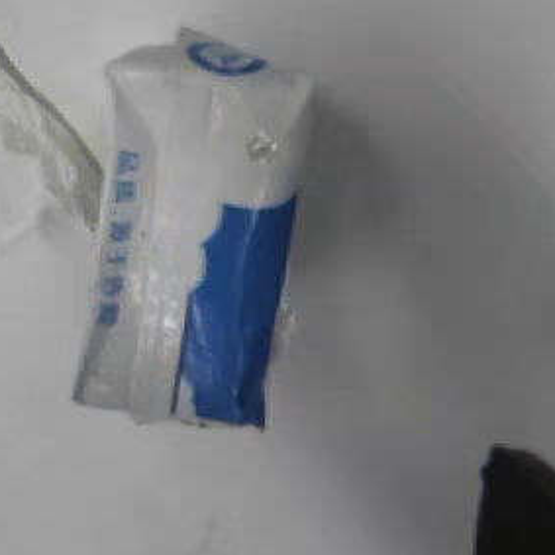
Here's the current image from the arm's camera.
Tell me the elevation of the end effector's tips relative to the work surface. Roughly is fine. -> 16 centimetres.
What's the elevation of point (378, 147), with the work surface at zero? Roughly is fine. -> 0 centimetres.
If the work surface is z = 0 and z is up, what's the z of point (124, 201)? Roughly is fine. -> 10 centimetres.
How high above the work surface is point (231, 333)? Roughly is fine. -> 11 centimetres.
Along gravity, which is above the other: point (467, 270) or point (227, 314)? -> Point (227, 314).
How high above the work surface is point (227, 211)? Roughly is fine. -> 11 centimetres.
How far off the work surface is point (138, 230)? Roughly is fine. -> 10 centimetres.
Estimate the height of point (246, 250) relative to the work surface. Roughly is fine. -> 11 centimetres.
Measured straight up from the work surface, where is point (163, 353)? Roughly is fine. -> 10 centimetres.
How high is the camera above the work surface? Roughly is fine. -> 28 centimetres.
